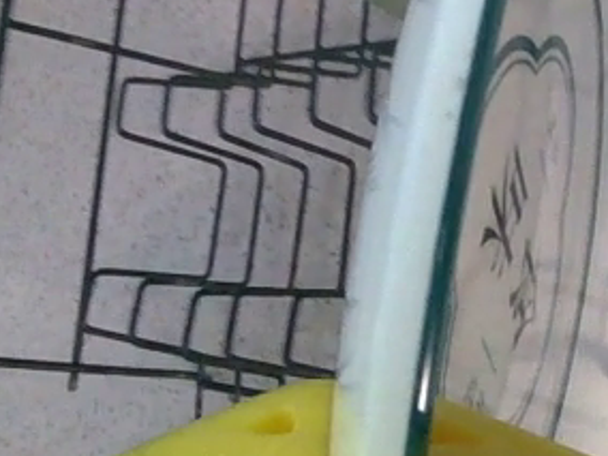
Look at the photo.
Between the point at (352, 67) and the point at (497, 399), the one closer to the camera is the point at (497, 399).
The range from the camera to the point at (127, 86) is 48.4 centimetres.
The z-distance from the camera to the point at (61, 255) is 50.5 centimetres.
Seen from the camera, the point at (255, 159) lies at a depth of 41.4 centimetres.
